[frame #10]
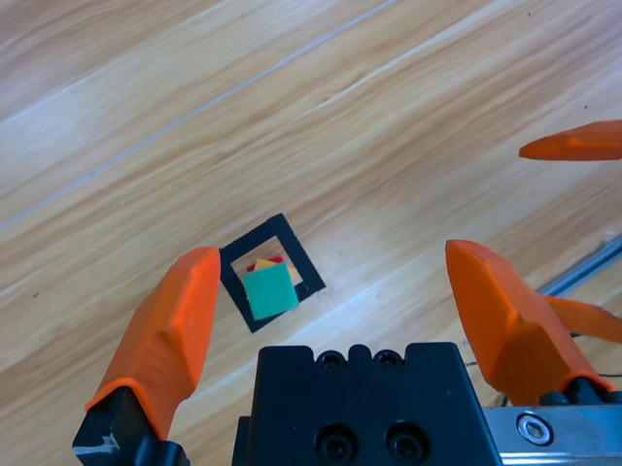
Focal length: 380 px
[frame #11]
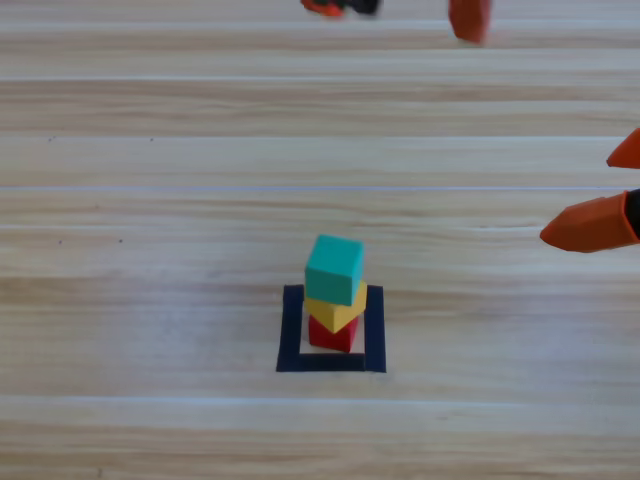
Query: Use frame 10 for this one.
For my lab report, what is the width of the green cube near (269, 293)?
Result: 4.0 cm
